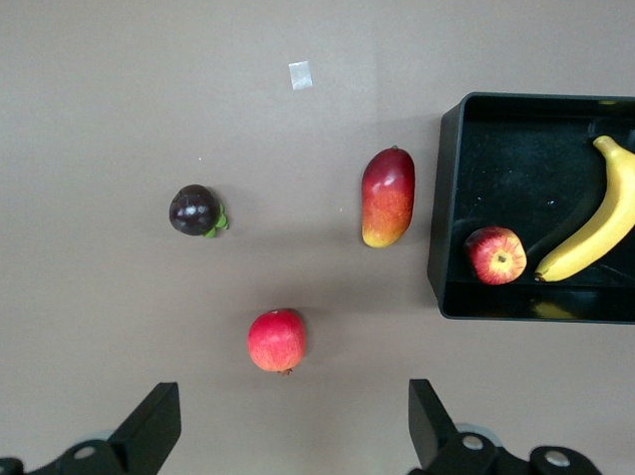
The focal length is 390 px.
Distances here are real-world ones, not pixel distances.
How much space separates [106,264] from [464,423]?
562 millimetres

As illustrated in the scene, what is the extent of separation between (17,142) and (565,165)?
697 mm

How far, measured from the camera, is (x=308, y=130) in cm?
48.3

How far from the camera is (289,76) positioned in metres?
0.469

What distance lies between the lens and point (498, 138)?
481mm

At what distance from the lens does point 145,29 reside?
46.3 cm

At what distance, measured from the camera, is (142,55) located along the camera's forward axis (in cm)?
46.9

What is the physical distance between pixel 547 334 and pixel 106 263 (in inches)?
24.33

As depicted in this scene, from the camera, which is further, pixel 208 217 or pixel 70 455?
pixel 208 217

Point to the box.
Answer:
(454, 198)

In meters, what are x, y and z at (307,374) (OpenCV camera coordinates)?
(-0.014, 0.198, 0.558)

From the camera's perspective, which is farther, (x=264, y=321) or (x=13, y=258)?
(x=13, y=258)

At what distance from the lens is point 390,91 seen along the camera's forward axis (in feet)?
1.544

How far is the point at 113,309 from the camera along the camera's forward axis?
0.544 m

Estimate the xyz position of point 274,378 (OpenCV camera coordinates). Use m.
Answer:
(-0.062, 0.205, 0.561)

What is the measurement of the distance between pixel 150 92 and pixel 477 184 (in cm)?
42.3

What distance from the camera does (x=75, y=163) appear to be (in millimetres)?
500
